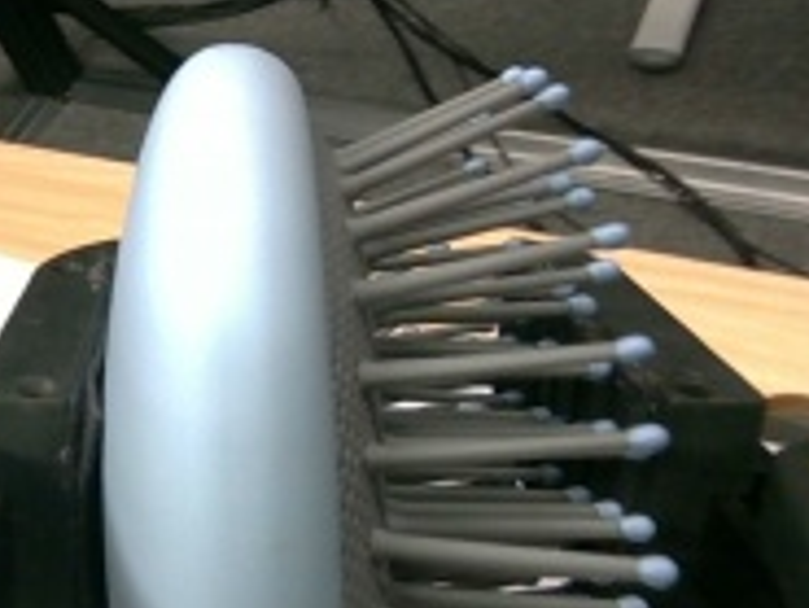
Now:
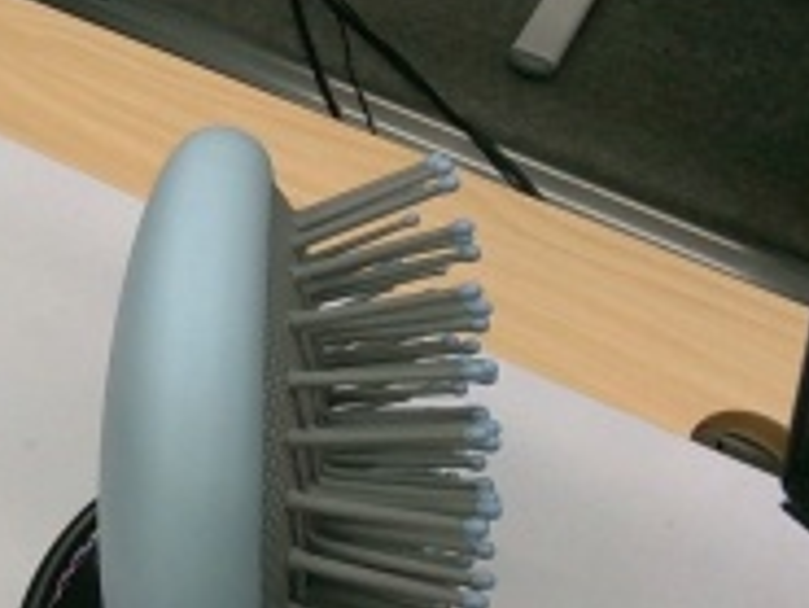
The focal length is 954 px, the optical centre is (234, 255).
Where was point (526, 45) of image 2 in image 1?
[645, 41]
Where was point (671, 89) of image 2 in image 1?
out of view
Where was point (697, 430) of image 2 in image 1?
hidden
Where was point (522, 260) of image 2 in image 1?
hidden
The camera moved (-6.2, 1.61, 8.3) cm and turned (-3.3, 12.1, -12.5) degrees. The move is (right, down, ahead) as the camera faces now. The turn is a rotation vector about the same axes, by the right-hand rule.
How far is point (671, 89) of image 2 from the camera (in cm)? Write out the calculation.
Match in image 1: out of view, so can't triangulate
Depth by eye ≈ 137.9 cm
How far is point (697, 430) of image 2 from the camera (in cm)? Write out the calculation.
Match in image 1: hidden, so can't triangulate
Depth by eye ≈ 35.3 cm
